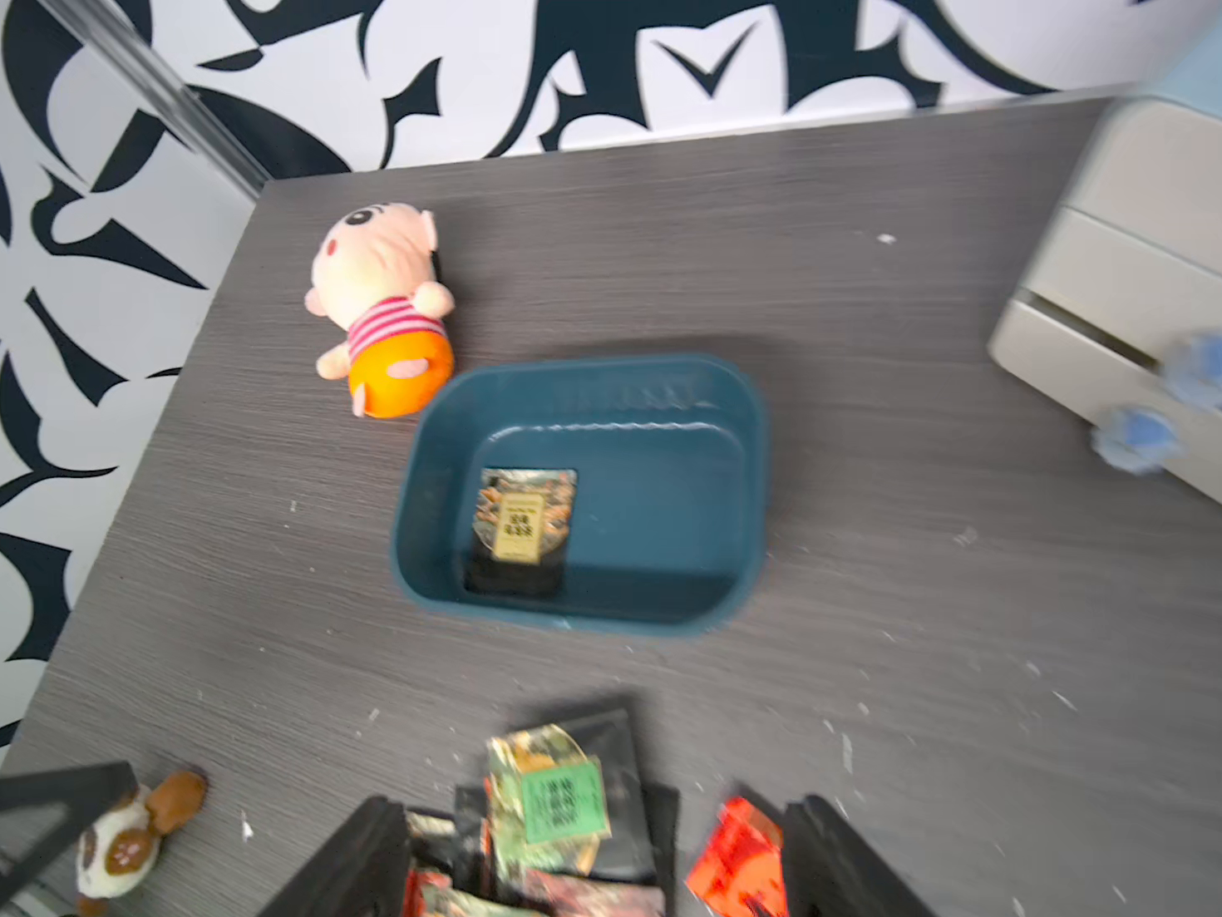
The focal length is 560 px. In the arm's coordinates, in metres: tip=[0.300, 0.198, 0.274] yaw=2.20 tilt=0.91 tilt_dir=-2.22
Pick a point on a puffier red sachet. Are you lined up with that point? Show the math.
Puffier red sachet: pixel (735, 878)
Spot straight below the gripper: (772, 770)
Gap right in the image ≈ -0.023 m
Gap up in the image ≈ -0.050 m
Image right, in the arm's axes = (cos(yaw), sin(yaw)) = (cos(2.20), sin(2.20)) = (-0.589, 0.808)
Image up, in the arm's axes = (-sin(yaw), cos(yaw)) = (-0.808, -0.589)
Move = gap right * image right + gap up * image up = -0.023 * (-0.589, 0.808) + (-0.050) * (-0.808, -0.589) = (0.054, 0.011) m
New position = tip + move = (0.300, 0.198) + (0.054, 0.011) = (0.354, 0.209) m
Length of the move = sqrt(0.054^2 + 0.011^2) = 0.055 m
Lined up (within 0.02 m)? 0.055 >= 0.02, so no
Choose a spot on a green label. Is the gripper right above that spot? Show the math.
Green label: pixel (563, 795)
Spot straight below the gripper: (772, 770)
Gap right in the image ≈ -0.116 m
Gap up in the image ≈ -0.013 m
Image right, in the arm's axes = (cos(yaw), sin(yaw)) = (cos(2.20), sin(2.20)) = (-0.589, 0.808)
Image up, in the arm's axes = (-sin(yaw), cos(yaw)) = (-0.808, -0.589)
Move = gap right * image right + gap up * image up = -0.116 * (-0.589, 0.808) + (-0.013) * (-0.808, -0.589) = (0.079, -0.086) m
New position = tip + move = (0.300, 0.198) + (0.079, -0.086) = (0.379, 0.112) m
Length of the move = sqrt(0.079^2 + (-0.086)^2) = 0.117 m
Lined up (within 0.02 m)? 0.117 >= 0.02, so no
